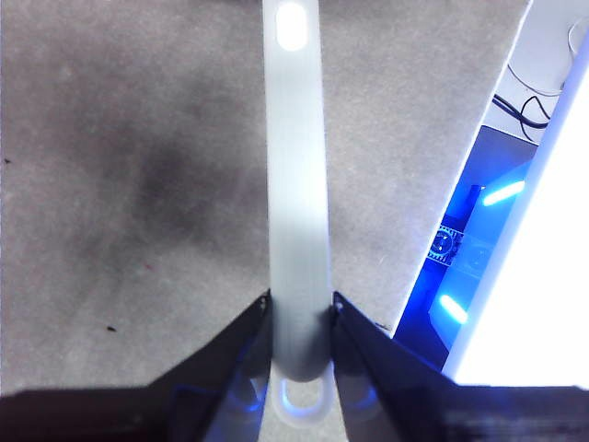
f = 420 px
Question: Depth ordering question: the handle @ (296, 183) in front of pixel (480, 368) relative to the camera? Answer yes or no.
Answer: Yes.

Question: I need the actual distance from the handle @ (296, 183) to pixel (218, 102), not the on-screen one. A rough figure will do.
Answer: 15cm.

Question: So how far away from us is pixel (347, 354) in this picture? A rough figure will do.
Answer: 10cm.

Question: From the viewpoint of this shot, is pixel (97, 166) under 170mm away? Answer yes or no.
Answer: No.

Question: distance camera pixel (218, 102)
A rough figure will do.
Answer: 25cm.

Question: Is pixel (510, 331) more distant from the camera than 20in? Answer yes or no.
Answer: No.

